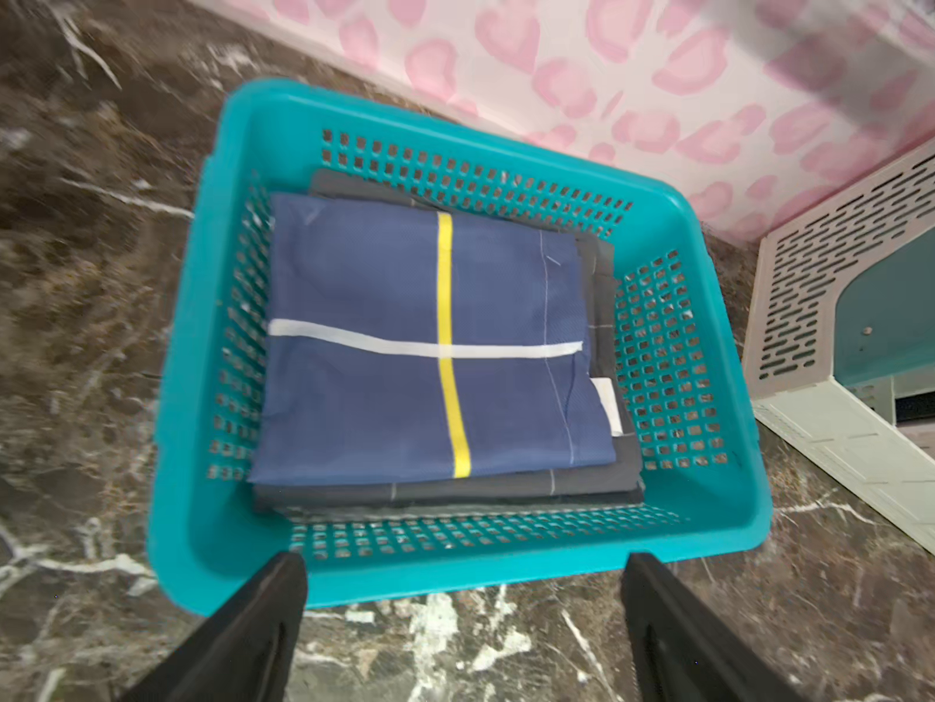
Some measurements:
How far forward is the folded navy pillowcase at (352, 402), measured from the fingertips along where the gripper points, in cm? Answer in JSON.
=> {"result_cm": 11.2}
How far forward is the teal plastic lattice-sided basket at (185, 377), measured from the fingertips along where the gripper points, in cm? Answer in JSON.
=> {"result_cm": 8.2}
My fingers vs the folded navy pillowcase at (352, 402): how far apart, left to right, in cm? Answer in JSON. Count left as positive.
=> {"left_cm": 6.0}
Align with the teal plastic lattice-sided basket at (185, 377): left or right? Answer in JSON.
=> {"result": "left"}
